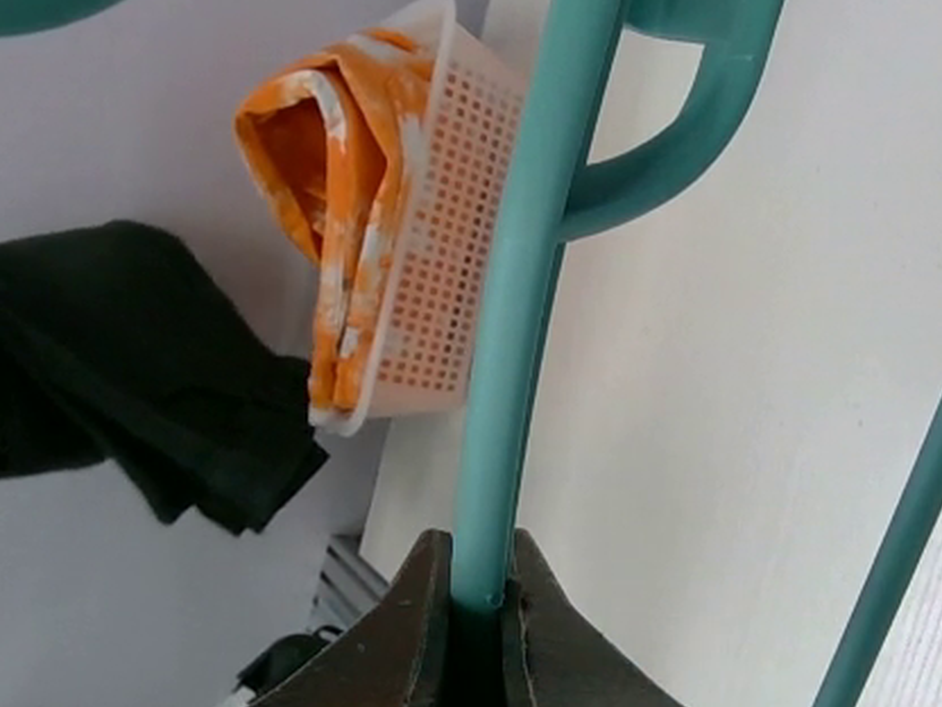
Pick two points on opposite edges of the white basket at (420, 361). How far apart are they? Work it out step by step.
Actual size ≈ 29.3 cm
Edge pixels: (389, 415), (459, 29)
Size in the image = √((459 - 389)² + (415 - 29)²) = 392 px
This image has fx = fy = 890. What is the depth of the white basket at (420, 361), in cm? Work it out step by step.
Depth = focal length × actual size / size in the image = 890 × 29.3 / 392 = 66.5 cm
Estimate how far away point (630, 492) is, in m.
0.553
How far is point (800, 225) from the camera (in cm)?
46.8
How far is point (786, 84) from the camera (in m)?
0.492
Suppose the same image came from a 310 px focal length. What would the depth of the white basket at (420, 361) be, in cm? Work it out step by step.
Depth = focal length × actual size / size in the image = 310 × 29.3 / 392 = 23.2 cm
